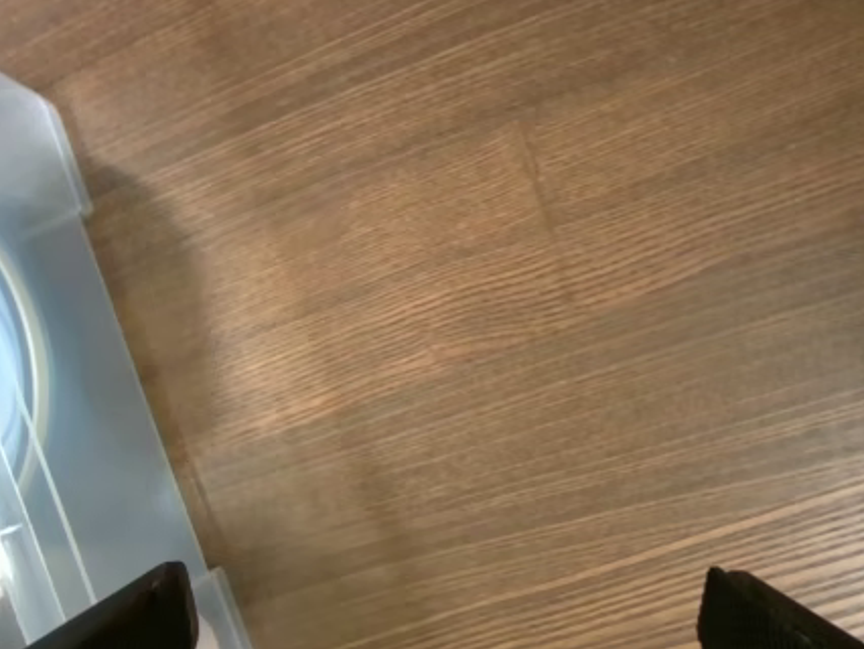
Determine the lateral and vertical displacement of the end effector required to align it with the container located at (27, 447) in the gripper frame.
169 mm to the left; 66 mm down
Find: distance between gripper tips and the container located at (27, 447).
230 mm
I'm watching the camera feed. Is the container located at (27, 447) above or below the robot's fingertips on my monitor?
above
